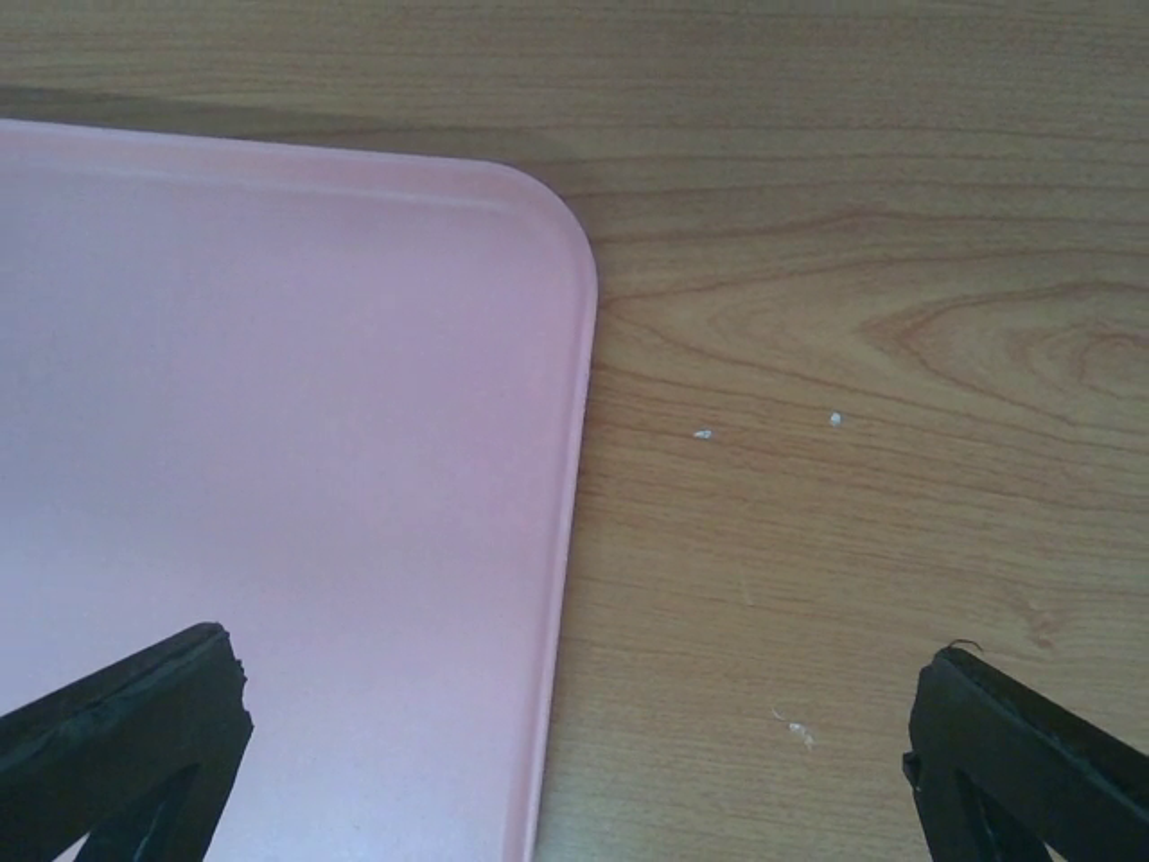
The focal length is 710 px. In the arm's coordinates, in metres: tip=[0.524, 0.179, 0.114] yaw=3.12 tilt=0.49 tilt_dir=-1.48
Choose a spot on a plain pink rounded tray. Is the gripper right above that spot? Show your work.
Plain pink rounded tray: pixel (297, 367)
Where the gripper would land: (606, 566)
Error right in the image: about -0.087 m
Error up in the image: about 0.055 m
Image right, in the arm's axes = (cos(yaw), sin(yaw)) = (cos(3.12), sin(3.12)) = (-1.000, 0.022)
Image up, in the arm's axes = (-sin(yaw), cos(yaw)) = (-0.022, -1.000)
Move = error right * image right + error up * image up = -0.087 * (-1.000, 0.022) + 0.055 * (-0.022, -1.000) = (0.086, -0.057) m
Goal = tip + move = (0.524, 0.179) + (0.086, -0.057) = (0.610, 0.122) m
Distance to move = sqrt(0.086^2 + (-0.057)^2) = 0.103 m
Lined up (within 0.02 m)? 0.103 >= 0.02, so no
